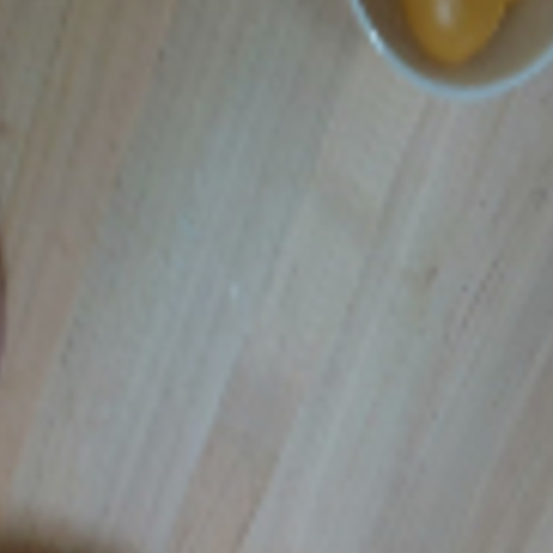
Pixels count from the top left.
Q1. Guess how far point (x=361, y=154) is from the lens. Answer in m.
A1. 0.306 metres

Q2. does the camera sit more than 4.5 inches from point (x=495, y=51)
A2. yep

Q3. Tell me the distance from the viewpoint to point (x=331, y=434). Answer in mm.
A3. 338 millimetres

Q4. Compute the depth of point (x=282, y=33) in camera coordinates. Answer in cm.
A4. 28.9 centimetres

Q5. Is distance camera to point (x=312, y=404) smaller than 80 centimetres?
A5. yep

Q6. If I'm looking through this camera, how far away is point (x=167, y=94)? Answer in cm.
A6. 29.1 centimetres

